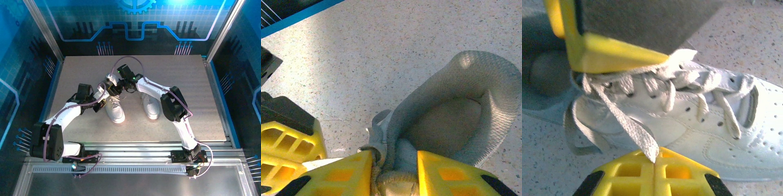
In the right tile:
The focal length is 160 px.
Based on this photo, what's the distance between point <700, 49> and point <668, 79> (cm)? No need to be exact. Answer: 13cm or so.
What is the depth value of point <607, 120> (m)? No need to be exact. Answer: Point <607, 120> sits about 0.09m away.
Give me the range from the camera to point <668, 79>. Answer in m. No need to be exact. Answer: About 0.09m from the camera.
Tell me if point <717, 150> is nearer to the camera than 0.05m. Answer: no
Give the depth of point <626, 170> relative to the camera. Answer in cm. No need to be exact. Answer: It's 7cm away.
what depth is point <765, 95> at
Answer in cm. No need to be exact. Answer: Its depth is about 11cm.
